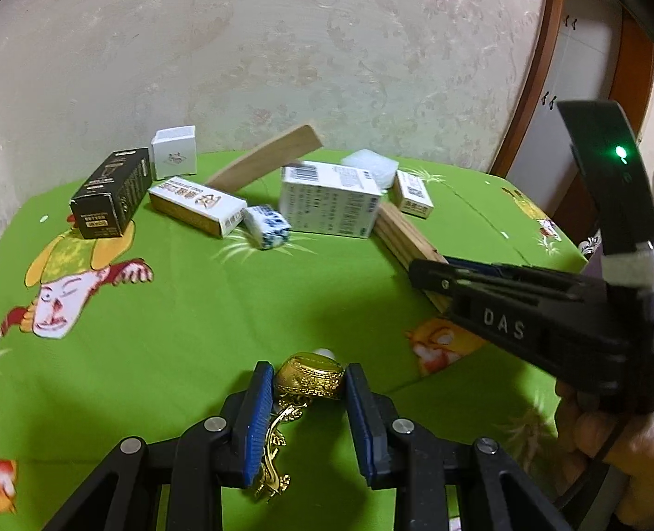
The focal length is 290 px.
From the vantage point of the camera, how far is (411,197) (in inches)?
9.87

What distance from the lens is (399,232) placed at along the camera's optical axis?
7.79 inches

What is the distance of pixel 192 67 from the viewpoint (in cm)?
21.3

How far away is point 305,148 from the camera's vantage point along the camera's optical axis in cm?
18.5

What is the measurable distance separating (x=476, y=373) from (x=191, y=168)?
0.925 feet

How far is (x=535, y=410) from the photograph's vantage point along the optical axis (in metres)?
0.130

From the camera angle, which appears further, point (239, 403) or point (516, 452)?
point (516, 452)

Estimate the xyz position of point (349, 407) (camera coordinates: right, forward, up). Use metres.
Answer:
(0.009, 0.098, -0.052)

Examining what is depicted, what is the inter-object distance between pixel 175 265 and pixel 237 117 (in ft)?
0.657

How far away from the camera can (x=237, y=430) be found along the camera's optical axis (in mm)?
68

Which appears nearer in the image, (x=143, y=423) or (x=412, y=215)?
(x=143, y=423)

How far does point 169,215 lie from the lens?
0.638ft

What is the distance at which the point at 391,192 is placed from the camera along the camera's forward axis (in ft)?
0.933

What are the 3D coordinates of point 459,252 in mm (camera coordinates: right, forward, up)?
(116, 232, 14)

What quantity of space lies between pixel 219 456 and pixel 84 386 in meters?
0.094

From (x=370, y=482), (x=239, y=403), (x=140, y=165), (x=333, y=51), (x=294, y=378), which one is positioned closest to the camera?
(x=370, y=482)

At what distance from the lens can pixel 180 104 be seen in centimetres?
23.5

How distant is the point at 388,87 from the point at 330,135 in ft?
0.340

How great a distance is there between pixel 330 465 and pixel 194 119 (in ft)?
1.049

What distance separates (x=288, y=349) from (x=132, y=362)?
0.079 m

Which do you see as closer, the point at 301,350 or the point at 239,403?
the point at 239,403

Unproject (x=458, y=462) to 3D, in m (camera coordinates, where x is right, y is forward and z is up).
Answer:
(0.038, 0.059, -0.053)

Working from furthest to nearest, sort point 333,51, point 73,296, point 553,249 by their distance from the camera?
point 553,249, point 333,51, point 73,296
